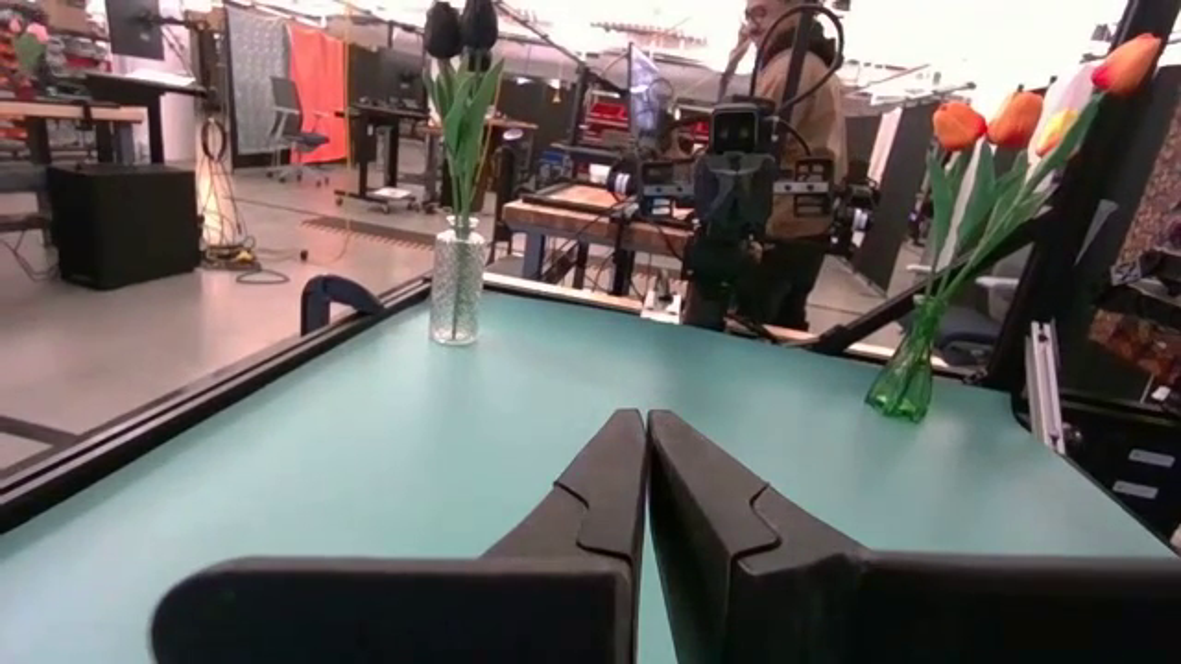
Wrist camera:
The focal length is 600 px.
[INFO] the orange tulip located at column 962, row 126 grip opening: 41 millimetres
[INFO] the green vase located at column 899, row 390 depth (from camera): 634 millimetres
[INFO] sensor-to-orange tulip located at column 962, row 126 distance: 514 millimetres
